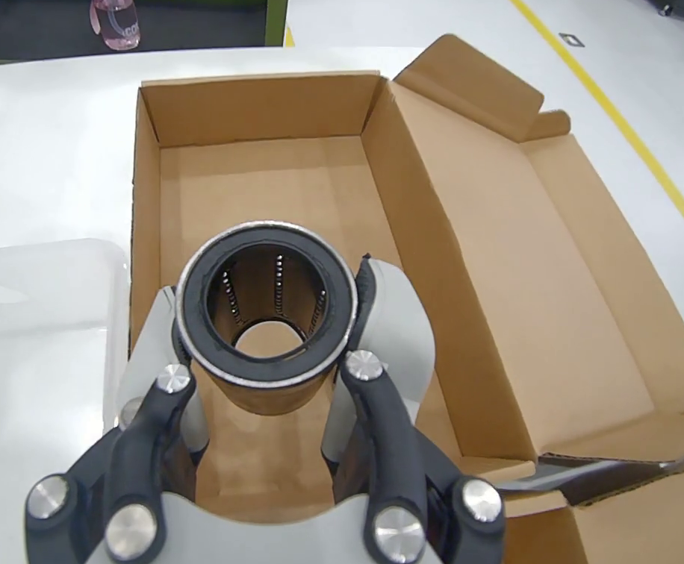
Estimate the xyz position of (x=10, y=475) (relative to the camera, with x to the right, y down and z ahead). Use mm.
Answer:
(-215, 128, 191)

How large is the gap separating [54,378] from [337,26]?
1800 mm

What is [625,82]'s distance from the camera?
1.848m

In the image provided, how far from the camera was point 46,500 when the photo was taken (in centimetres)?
5.7

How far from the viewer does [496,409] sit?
226mm

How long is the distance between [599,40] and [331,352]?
8.850 ft

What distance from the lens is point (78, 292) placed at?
202 mm

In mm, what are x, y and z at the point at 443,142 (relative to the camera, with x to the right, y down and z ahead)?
(84, -118, 317)

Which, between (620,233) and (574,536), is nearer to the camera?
(574,536)

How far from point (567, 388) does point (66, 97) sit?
1.714 feet

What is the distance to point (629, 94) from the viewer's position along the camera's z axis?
1799 mm

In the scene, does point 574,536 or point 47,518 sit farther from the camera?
point 574,536

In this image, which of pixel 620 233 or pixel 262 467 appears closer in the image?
pixel 262 467

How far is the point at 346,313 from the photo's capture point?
105 millimetres

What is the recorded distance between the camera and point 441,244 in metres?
0.270

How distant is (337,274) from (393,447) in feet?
0.175

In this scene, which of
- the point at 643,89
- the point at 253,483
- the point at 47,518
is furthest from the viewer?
the point at 643,89

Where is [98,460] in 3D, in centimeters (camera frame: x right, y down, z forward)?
(-5.4, 4.0, 7.0)

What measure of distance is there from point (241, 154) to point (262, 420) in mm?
244

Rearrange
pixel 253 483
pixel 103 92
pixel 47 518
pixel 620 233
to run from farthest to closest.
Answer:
pixel 620 233, pixel 103 92, pixel 253 483, pixel 47 518

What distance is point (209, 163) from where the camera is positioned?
324 millimetres

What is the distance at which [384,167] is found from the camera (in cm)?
33.5

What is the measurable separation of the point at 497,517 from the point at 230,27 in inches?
36.10
